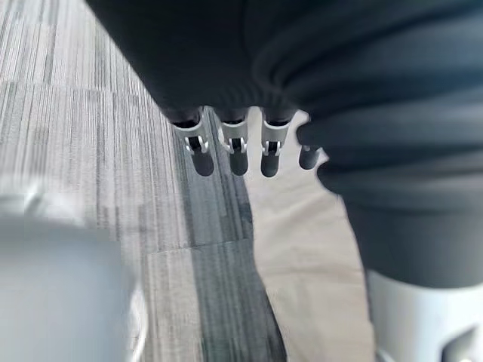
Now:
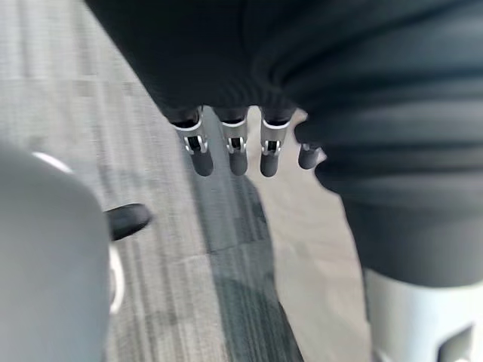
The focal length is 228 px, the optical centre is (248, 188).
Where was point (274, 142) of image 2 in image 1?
on the gripper
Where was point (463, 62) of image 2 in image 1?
on the gripper
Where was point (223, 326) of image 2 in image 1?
[198, 322]
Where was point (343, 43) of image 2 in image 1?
on the gripper
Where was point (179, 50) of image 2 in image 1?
on the gripper
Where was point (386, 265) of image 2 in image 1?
on the gripper
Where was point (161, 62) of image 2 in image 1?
on the gripper
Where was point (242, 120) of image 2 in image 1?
on the gripper
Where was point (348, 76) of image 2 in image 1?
on the gripper
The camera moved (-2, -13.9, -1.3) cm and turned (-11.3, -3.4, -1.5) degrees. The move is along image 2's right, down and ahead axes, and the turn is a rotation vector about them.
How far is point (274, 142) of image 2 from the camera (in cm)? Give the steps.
Match in image 1: it moves with the camera, so can't triangulate
Estimated depth ≈ 15.0 cm
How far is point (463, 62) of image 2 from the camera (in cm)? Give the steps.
Match in image 1: it moves with the camera, so can't triangulate
Estimated depth ≈ 4.3 cm
